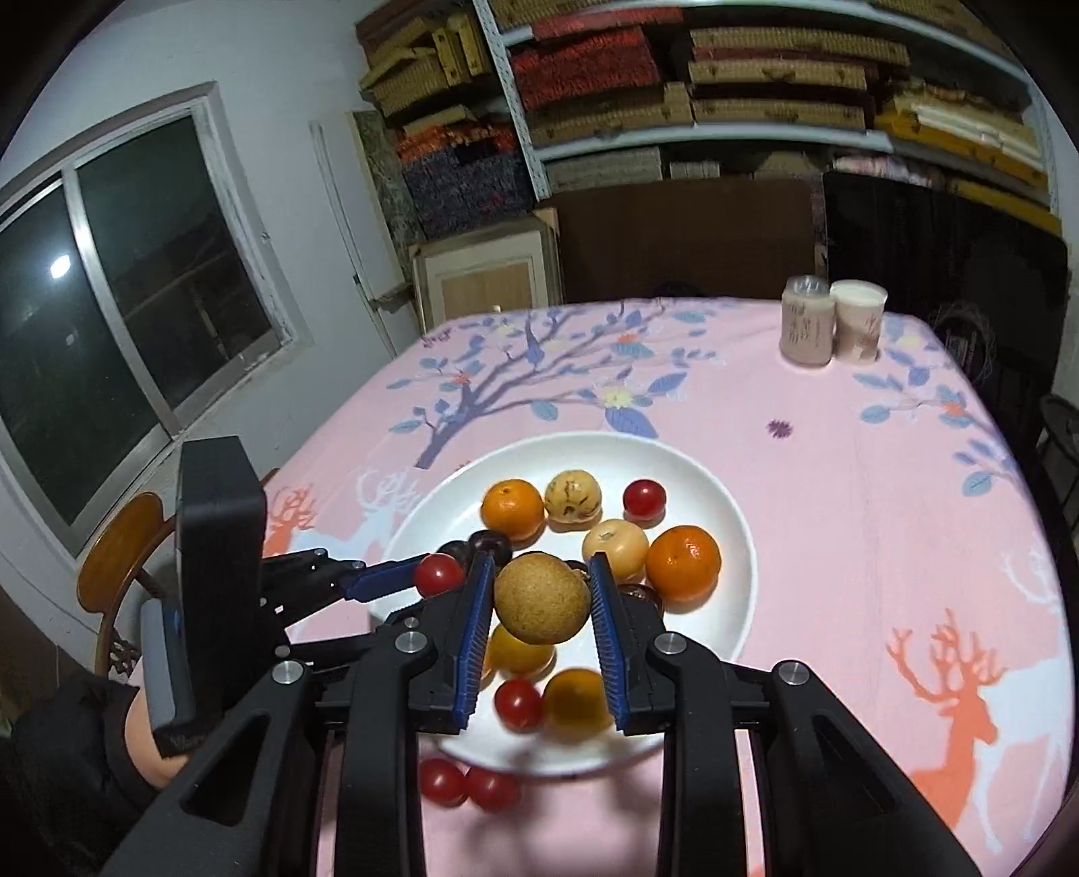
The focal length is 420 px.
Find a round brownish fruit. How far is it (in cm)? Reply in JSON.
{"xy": [542, 598], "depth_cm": 10.7}
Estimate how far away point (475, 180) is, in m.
1.317
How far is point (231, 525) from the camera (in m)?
0.092
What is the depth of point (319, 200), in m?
1.142
